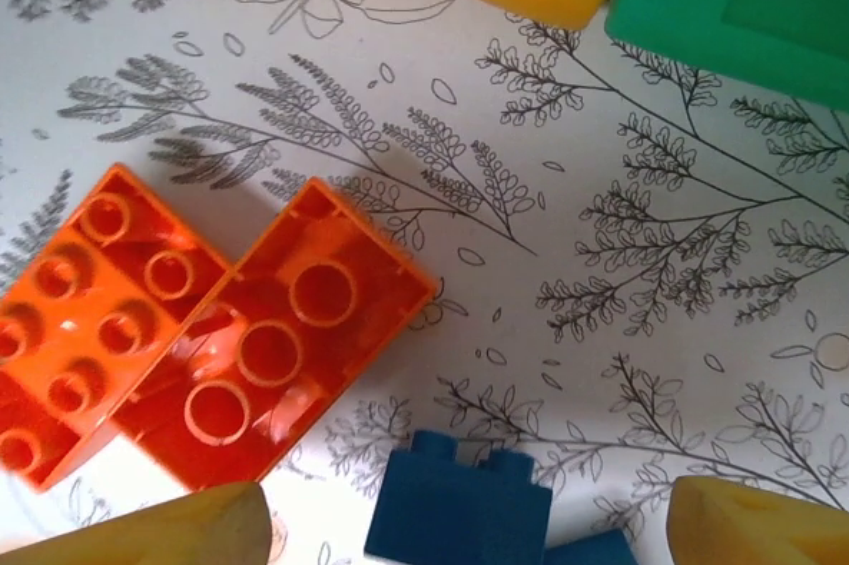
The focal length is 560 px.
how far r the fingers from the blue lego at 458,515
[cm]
1.0

